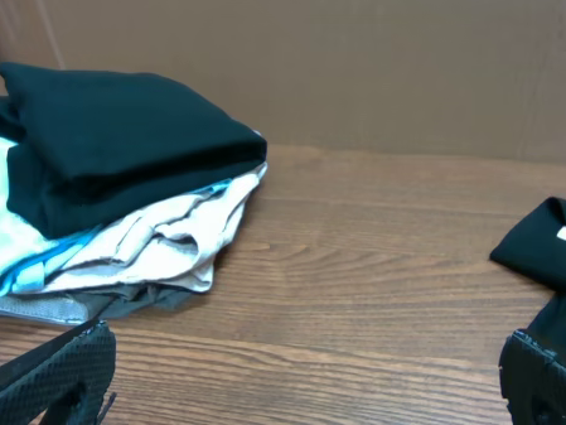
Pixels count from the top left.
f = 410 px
From where the picture was taken, the black fabric near [126, 140] is about 33.4 centimetres away.
The arm's lateral step to align the jaws with the black fabric near [126, 140] is 15.2 centimetres left.
